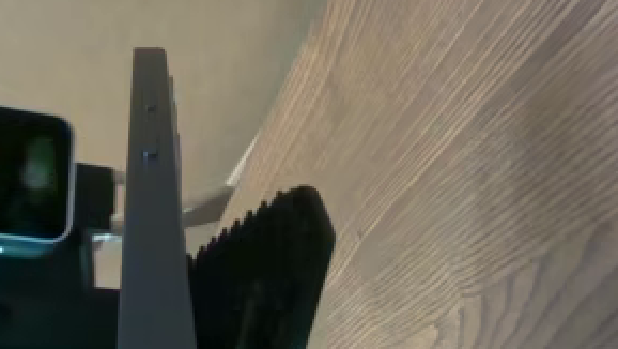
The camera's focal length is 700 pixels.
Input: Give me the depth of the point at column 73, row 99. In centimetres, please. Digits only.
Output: 54.8
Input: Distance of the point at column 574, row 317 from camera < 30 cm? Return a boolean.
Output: False
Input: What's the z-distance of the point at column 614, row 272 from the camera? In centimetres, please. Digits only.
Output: 37.7
